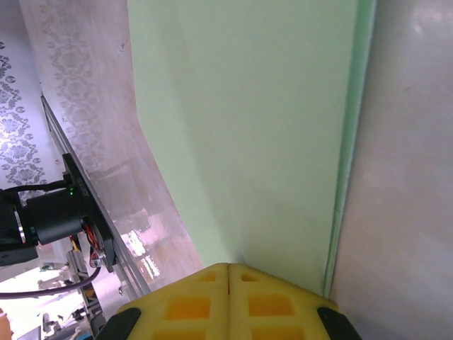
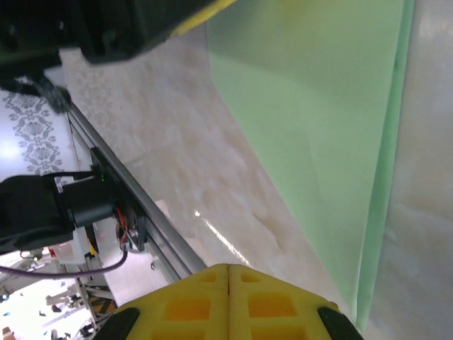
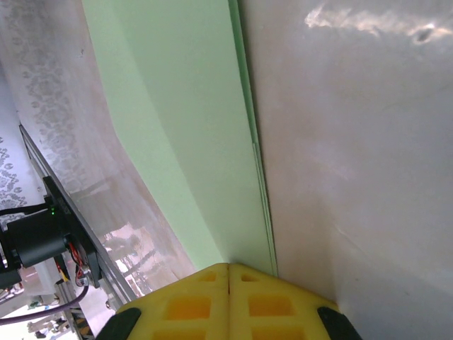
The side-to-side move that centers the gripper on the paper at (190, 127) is 12 millimeters left.
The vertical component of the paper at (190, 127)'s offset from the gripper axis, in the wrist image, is 47 millimeters up.
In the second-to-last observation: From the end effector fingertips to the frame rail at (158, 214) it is 216 millimeters.
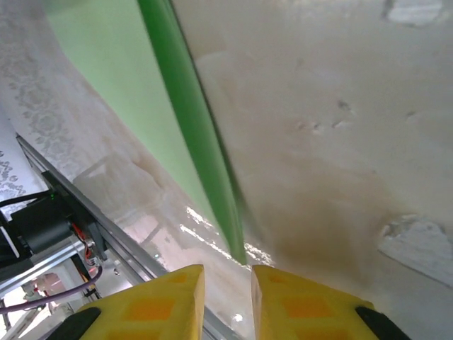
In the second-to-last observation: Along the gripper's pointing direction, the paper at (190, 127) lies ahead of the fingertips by 16 millimeters.
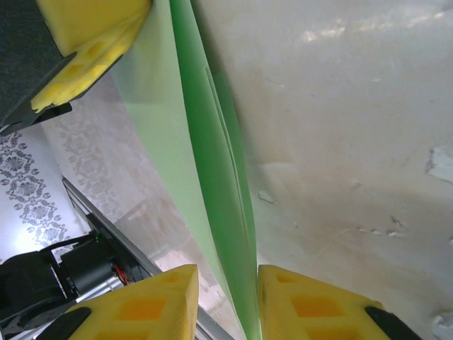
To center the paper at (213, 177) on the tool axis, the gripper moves 5 millimeters left and 30 millimeters up.
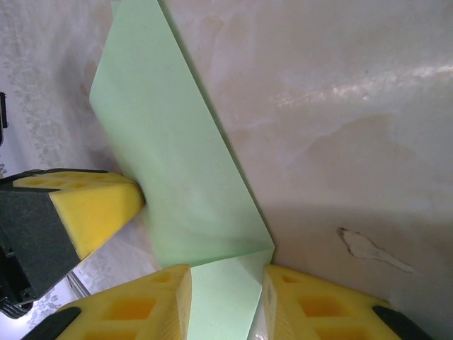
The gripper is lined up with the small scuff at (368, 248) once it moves 32 millimeters right and 29 millimeters up.
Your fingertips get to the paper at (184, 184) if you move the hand 18 millimeters left, 17 millimeters up and 35 millimeters forward.
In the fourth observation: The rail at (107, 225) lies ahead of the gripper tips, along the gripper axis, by 151 millimeters.
